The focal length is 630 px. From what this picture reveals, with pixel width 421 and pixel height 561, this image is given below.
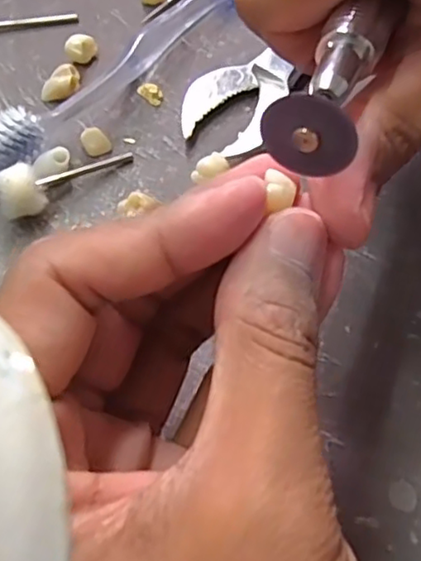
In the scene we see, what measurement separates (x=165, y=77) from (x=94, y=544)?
15.9 cm

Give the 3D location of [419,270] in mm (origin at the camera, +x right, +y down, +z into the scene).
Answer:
(61, -4, 186)

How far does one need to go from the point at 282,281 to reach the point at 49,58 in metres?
0.147

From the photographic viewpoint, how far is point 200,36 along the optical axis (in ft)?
0.731

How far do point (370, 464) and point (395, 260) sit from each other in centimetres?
5.7

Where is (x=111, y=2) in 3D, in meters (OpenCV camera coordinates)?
(-0.039, -0.110, 0.231)

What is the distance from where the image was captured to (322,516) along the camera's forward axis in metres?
0.100

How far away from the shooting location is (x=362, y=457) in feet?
0.546

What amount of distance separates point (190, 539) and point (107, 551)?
0.012 metres

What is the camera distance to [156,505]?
0.103 meters

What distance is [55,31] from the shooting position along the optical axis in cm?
22.2

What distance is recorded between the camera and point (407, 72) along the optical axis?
0.137 metres

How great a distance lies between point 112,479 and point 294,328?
1.54 inches

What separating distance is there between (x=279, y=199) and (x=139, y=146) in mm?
91

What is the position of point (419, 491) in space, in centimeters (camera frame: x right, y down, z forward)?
(5.0, 4.9, 16.4)

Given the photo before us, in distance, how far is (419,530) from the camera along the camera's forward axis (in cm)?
16.0

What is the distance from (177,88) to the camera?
21.3 centimetres

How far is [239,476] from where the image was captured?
100 millimetres
